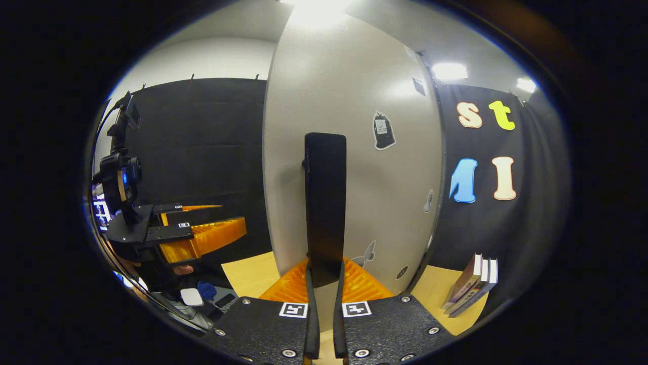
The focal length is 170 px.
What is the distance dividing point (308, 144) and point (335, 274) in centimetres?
12.1

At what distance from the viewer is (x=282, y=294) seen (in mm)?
78

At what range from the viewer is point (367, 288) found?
85 mm

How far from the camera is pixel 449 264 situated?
58.6 cm

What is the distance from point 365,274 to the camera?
4.09 inches

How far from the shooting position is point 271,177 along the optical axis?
0.357 ft

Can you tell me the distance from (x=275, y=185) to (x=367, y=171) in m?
0.094

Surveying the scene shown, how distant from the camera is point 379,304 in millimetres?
61

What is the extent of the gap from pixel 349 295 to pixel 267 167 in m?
0.110

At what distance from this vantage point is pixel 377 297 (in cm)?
7.4

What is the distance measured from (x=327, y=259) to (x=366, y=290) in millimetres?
45

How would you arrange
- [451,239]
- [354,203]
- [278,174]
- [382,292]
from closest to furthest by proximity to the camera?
[382,292], [278,174], [354,203], [451,239]

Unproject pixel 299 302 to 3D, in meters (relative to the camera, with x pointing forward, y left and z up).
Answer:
(0.070, 0.014, -0.076)

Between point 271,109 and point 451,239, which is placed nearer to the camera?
point 271,109

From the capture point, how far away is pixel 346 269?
114 millimetres

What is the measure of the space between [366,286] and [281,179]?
103mm

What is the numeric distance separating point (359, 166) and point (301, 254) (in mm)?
107

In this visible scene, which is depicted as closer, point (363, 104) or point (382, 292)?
point (382, 292)

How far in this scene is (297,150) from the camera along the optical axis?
0.117 meters

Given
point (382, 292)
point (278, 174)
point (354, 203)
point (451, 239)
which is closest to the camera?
point (382, 292)

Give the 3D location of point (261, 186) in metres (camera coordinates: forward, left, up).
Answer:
(0.784, 0.322, 0.001)

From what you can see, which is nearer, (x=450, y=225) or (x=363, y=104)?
(x=363, y=104)

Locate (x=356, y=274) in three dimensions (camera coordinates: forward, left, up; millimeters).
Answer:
(105, -24, -75)
